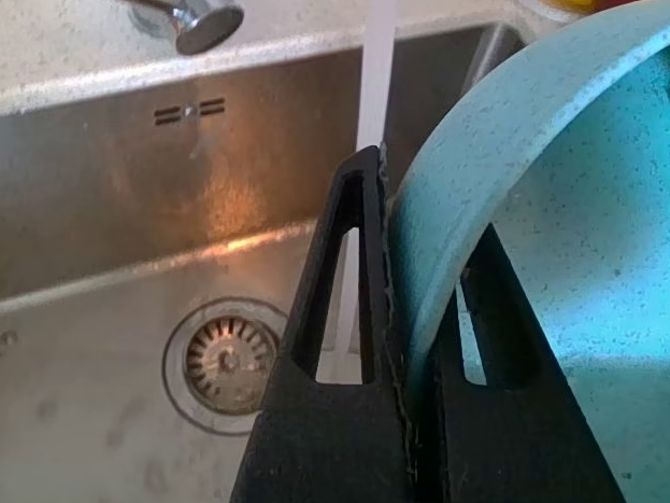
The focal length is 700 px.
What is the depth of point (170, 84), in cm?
45.5
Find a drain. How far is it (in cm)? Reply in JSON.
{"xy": [221, 348], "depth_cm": 56.2}
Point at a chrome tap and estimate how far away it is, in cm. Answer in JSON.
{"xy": [187, 11], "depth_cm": 38.7}
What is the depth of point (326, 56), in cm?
49.0
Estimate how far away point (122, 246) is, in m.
0.559
